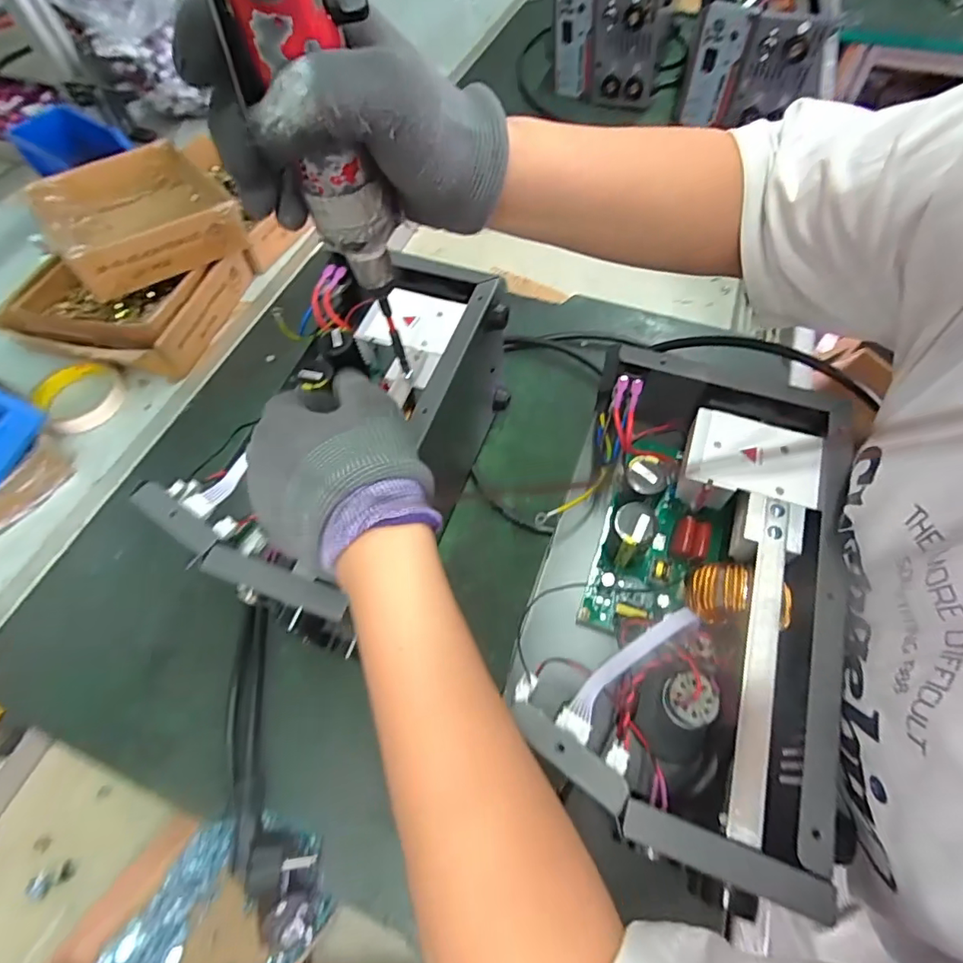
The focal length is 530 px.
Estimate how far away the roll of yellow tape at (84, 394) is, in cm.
59.0
